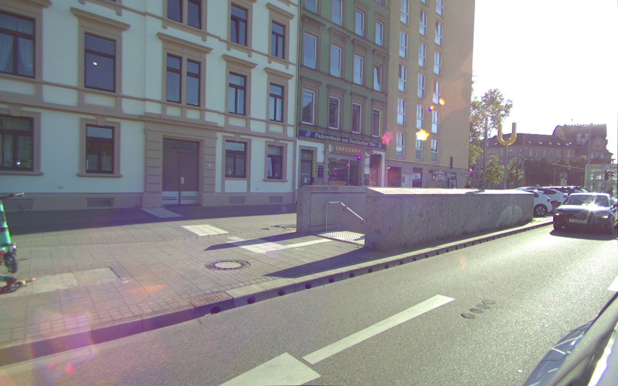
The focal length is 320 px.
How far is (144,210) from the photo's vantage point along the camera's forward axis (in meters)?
12.9

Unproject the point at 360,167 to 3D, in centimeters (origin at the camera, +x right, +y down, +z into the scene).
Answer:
(411, -159, 2385)

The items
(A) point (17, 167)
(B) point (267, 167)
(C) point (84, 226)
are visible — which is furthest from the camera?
(B) point (267, 167)

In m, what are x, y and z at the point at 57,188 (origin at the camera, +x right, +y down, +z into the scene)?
(-9.46, -0.02, 12.21)

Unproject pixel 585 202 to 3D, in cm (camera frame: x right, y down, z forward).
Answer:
(1056, 46, 1200)

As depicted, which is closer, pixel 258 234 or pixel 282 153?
pixel 258 234

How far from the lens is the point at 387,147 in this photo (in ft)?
83.3

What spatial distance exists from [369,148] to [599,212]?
1443 cm

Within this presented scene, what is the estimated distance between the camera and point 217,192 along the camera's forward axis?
16367 millimetres

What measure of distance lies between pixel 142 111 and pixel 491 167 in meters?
44.9

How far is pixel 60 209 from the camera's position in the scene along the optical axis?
39.9ft

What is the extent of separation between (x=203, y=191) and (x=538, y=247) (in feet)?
44.0

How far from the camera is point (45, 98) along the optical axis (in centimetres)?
1186

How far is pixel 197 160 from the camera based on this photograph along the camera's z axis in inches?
624

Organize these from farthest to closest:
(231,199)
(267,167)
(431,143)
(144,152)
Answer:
(431,143) → (267,167) → (231,199) → (144,152)

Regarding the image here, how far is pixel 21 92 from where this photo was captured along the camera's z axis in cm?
1147

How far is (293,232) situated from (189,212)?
5.78 m

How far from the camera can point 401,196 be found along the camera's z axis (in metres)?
7.48

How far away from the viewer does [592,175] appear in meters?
34.8

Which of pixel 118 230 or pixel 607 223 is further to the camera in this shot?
pixel 607 223

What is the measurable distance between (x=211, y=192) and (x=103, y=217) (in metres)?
5.79

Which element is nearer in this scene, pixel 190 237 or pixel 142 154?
pixel 190 237

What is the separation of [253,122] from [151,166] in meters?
5.86
